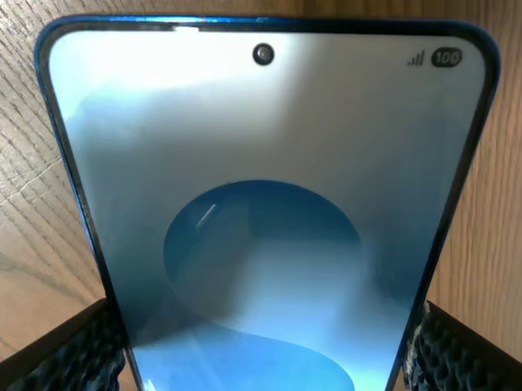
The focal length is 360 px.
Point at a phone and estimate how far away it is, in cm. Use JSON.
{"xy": [268, 136], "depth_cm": 6.7}
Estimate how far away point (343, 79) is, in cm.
6.1
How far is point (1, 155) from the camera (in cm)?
17.2
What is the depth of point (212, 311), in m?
0.085
